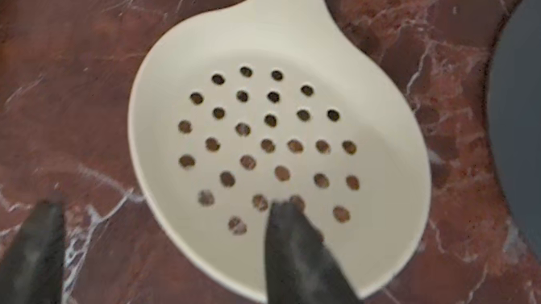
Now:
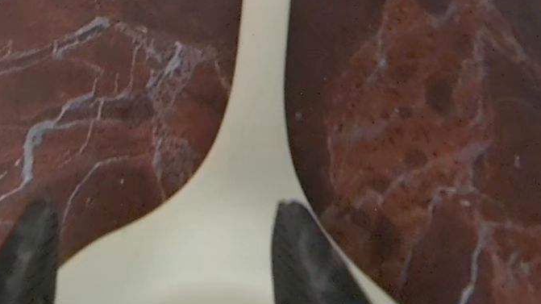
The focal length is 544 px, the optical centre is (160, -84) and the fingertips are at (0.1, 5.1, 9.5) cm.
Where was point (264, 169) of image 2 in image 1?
out of view
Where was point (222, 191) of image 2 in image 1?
[275, 3]
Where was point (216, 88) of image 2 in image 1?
out of view
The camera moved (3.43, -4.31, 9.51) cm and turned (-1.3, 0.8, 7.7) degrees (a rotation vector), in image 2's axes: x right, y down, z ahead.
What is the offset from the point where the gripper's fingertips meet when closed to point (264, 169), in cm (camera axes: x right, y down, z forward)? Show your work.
Match in image 1: out of view, so can't triangulate
Depth by eye ≈ 13.5 cm
Right of the camera ≈ 2.6 cm
Down from the camera ≈ 5.9 cm
From the fingertips = (right, down, depth) - fingertips = (2.6, 5.9, 13.5) - (0.1, 5.1, 9.5) = (2.5, 0.8, 4.0) cm
Between the fingers? no
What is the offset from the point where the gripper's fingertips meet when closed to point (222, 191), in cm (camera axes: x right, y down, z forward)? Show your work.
Match in image 1: (275, 3)
Lens distortion: small
Corrected for the turn = (275, 3) rotated by (1.3, -0.8, -7.7) degrees = (276, -25)
Shift in y = -25 - 191 = -216 px
Pixels from centre = -25 - (-84) = 59 px
Depth = (focal length · move down - pixels from centre · move ahead) / shift = (544 · (-4.31) - 59 · 9.51) / (-216) = (-2344.64 - 561.09) / (-216) = -2905.73 / (-216) = 13.5 cm
Right of the camera ≈ 1.5 cm
Down from the camera ≈ 6.3 cm
From the fingertips = (right, down, depth) - fingertips = (1.5, 6.3, 13.5) - (0.1, 5.1, 9.5) = (1.4, 1.2, 4.0) cm
Between the fingers? no
